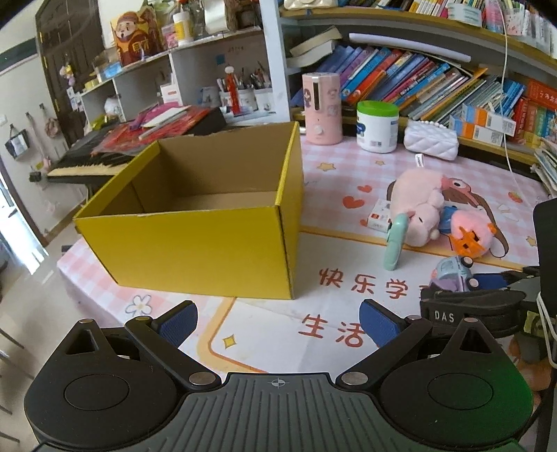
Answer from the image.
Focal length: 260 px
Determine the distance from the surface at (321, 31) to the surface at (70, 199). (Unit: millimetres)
2626
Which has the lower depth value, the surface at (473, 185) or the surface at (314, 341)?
surface at (314, 341)
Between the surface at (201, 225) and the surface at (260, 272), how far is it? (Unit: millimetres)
72
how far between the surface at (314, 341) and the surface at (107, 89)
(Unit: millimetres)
1588
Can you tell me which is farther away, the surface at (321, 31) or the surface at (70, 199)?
surface at (70, 199)
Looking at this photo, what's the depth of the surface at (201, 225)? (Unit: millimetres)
208
